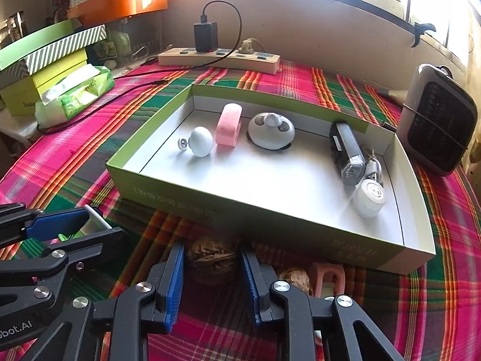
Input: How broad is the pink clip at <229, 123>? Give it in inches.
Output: My estimate is 0.8 inches.
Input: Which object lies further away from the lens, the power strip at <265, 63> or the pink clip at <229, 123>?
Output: The power strip is further.
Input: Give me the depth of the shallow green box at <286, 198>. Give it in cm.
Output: Depth: 15.5 centimeters.
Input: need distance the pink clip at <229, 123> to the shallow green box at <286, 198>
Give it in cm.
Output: That's roughly 8.3 centimeters.
